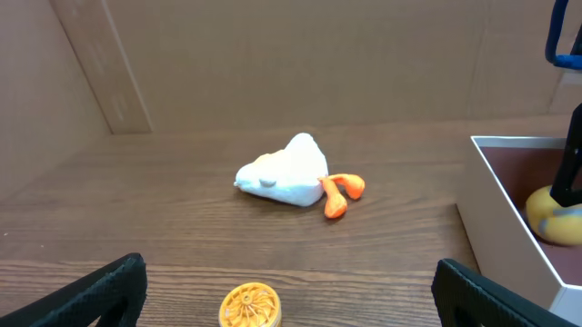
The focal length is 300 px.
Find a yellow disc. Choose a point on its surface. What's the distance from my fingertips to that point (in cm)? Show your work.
Where the fingertips would meet: at (289, 268), depth ~ 9.5 cm
Yellow disc: at (251, 303), depth ~ 24.6 cm
Ahead = object depth - fingertip depth = 24.6 - 9.5 = 15.1 cm
Right of the fingertips ~ -3.3 cm
Down from the fingertips ~ 8.3 cm
Straight-line distance = sqrt(ahead**2 + right**2 + down**2) = sqrt(15.1**2 + (-3.3)**2 + 8.3**2) = 17.5 cm
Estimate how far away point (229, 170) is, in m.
0.491
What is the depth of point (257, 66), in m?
0.569
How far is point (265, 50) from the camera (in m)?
0.552
